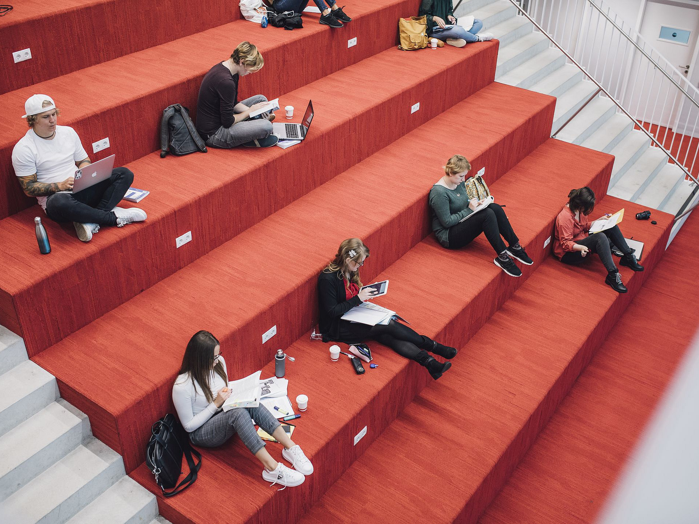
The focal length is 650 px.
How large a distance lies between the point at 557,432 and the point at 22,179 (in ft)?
13.5

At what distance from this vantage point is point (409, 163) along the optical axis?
19.3ft

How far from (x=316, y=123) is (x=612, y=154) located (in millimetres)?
4211

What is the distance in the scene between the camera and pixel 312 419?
391 centimetres

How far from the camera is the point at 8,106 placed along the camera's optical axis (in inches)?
174

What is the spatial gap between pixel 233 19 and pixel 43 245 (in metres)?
3.49

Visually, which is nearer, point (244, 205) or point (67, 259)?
point (67, 259)

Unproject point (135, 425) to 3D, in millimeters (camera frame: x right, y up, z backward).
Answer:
(-1155, -880, -3482)

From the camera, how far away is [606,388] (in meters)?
5.37

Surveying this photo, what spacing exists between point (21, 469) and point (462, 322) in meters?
3.11

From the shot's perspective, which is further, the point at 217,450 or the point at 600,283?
the point at 600,283

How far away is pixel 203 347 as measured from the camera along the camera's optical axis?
3.45 m

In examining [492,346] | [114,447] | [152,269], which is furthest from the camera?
[492,346]

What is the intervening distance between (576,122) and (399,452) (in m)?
5.30

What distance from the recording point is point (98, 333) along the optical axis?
387cm

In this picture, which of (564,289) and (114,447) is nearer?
(114,447)

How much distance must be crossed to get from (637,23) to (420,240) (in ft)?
23.8

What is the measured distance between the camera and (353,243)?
4227mm

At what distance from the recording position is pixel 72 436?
11.5 ft

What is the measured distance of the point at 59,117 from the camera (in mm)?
4244

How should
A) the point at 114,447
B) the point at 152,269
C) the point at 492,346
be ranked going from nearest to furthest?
the point at 114,447, the point at 152,269, the point at 492,346

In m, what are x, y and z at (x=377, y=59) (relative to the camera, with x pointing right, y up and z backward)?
(0.30, 2.16, -6.88)

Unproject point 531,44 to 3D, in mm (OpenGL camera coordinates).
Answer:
(2389, 2869, -8497)
